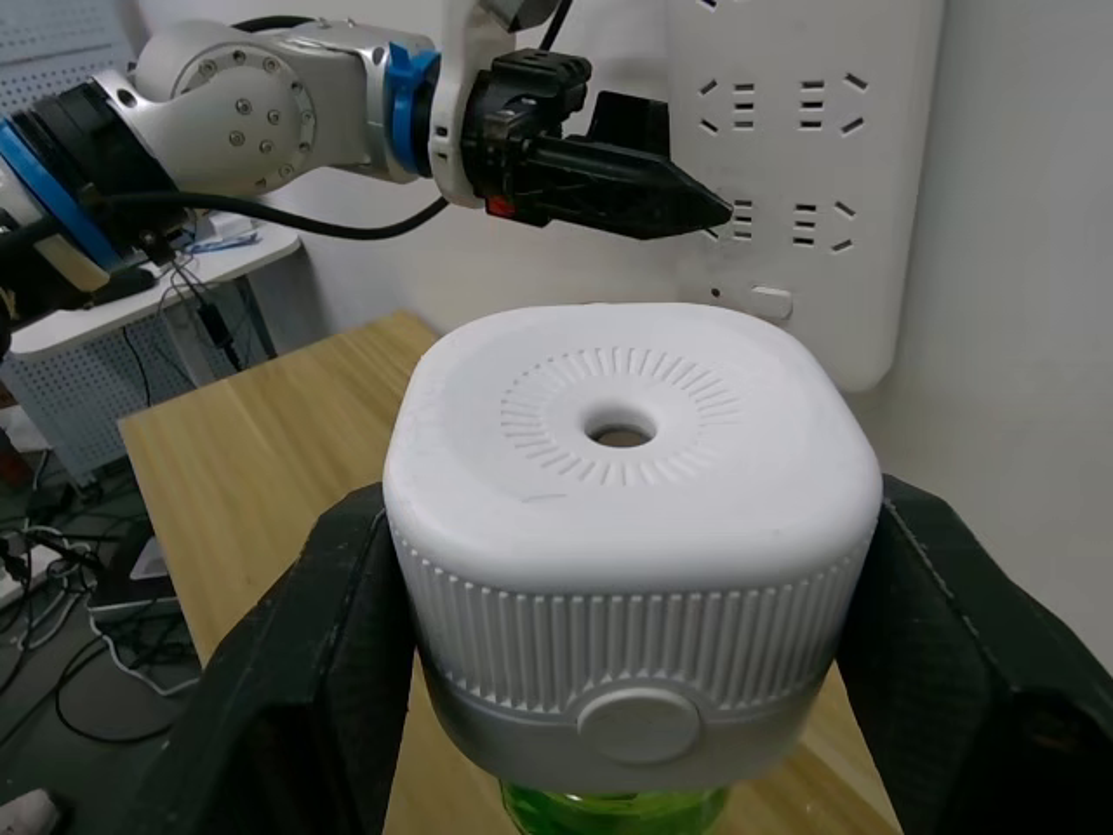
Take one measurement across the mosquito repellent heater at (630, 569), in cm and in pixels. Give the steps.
Physical size: about 4.8 cm
Edges: (400, 569), (861, 569)
Size in pixels = 861 - 400 = 461 px
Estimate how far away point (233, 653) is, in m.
0.062
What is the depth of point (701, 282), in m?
0.291
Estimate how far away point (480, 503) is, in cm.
6.7
